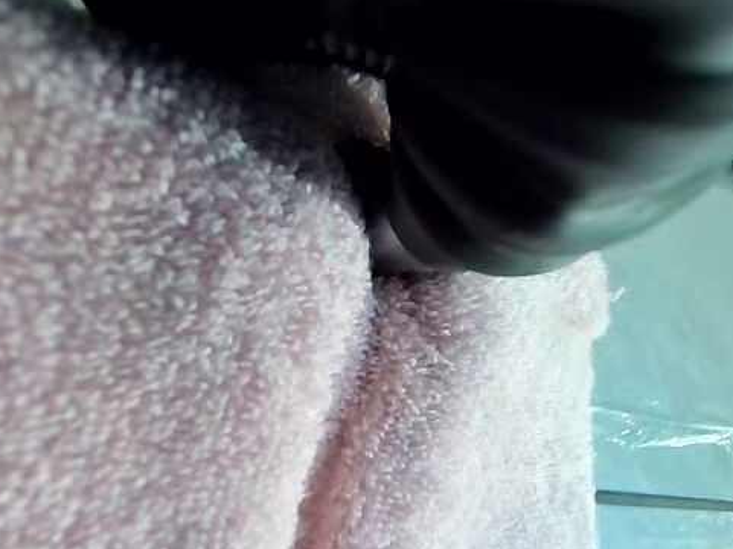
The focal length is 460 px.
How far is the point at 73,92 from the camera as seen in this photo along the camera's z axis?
0.07 meters

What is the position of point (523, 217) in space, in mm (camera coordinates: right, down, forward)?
(24, -9, 72)

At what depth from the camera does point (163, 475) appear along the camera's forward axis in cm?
7.1

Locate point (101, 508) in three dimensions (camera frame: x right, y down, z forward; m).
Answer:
(-0.039, 0.034, 0.067)

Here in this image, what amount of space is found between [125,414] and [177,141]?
1.69 inches

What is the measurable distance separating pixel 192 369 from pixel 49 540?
0.094ft

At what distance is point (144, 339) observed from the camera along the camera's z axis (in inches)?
2.76

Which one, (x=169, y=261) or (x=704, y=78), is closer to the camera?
(x=704, y=78)

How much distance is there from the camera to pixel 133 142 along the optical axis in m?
0.07

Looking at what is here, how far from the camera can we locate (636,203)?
0.07 m

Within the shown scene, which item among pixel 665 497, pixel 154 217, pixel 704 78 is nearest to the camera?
pixel 704 78

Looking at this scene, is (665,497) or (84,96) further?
(665,497)

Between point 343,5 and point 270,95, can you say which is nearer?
point 343,5

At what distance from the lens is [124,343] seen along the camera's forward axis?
69 millimetres

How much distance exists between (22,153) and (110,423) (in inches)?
1.57

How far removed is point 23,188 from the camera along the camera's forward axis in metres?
0.06

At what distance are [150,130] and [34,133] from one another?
0.01 meters

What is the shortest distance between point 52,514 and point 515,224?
7.9 centimetres

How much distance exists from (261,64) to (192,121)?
0.01 metres

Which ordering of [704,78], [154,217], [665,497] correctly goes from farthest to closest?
1. [665,497]
2. [154,217]
3. [704,78]

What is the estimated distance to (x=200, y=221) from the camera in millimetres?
75

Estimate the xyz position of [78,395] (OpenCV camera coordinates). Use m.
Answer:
(-0.041, 0.017, 0.065)

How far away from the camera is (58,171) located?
0.06m
